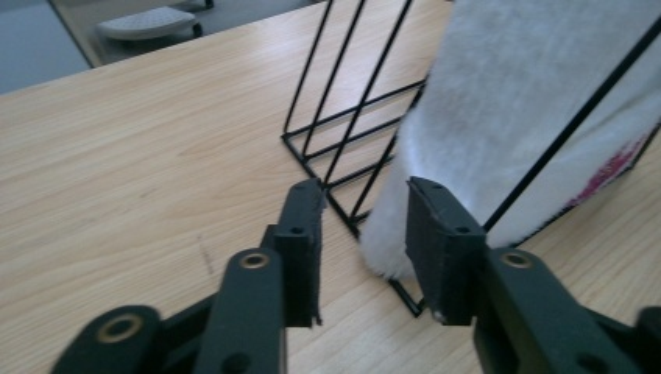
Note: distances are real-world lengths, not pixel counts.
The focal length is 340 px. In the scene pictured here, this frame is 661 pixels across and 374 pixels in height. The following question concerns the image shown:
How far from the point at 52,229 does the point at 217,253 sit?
11.3cm

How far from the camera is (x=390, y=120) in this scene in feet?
0.893

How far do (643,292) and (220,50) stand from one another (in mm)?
390

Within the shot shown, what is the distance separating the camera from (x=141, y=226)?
0.215 metres

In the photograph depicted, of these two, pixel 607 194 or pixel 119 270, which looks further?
pixel 607 194

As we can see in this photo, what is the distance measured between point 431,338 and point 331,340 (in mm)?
49

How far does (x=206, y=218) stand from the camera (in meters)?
0.217

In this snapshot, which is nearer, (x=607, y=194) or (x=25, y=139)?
(x=607, y=194)

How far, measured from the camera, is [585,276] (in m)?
0.182

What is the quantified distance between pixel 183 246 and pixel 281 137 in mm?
106

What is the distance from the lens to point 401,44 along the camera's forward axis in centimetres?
35.2

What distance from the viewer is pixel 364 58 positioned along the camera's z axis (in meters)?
0.337

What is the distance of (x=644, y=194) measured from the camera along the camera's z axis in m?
0.216

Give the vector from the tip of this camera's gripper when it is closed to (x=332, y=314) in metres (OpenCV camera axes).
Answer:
(-0.009, 0.058, 0.062)

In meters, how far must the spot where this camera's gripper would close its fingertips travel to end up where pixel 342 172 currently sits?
0.125

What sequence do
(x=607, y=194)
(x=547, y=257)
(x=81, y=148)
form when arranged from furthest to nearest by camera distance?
1. (x=81, y=148)
2. (x=607, y=194)
3. (x=547, y=257)

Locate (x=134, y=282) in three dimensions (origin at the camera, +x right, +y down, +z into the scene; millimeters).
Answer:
(-111, 54, 191)

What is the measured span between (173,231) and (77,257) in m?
0.057

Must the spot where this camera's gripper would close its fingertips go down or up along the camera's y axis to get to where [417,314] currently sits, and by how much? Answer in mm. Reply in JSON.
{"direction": "down", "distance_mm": 57}

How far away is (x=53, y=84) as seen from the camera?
327 millimetres

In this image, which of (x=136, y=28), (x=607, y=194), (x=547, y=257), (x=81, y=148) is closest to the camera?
(x=547, y=257)

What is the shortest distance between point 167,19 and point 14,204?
5.349ft

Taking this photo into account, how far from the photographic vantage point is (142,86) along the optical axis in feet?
1.047

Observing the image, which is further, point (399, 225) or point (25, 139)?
point (25, 139)

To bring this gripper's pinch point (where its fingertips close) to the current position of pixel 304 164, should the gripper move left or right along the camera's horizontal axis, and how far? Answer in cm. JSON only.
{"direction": "left", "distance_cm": 2.8}

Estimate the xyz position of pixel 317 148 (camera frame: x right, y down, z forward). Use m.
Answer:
(-0.010, -0.029, 0.255)

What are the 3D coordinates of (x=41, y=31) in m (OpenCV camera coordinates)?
(-0.862, -0.463, 1.001)
